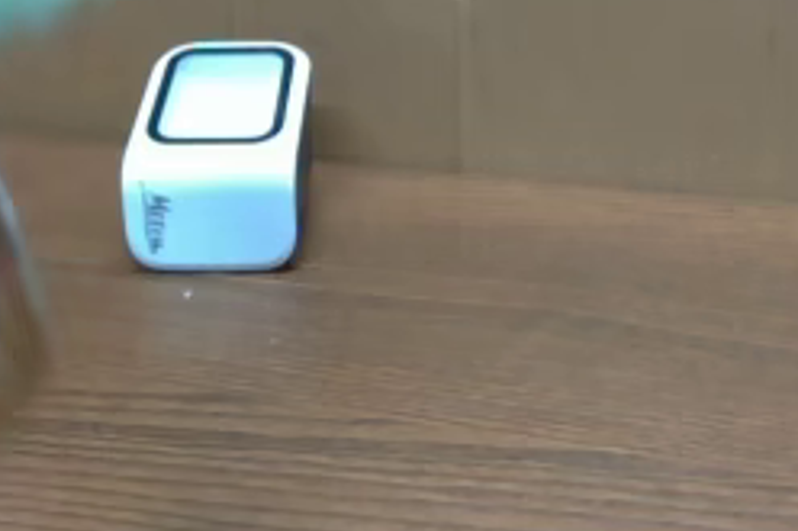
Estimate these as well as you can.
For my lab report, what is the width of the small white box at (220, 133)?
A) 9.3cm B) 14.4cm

A

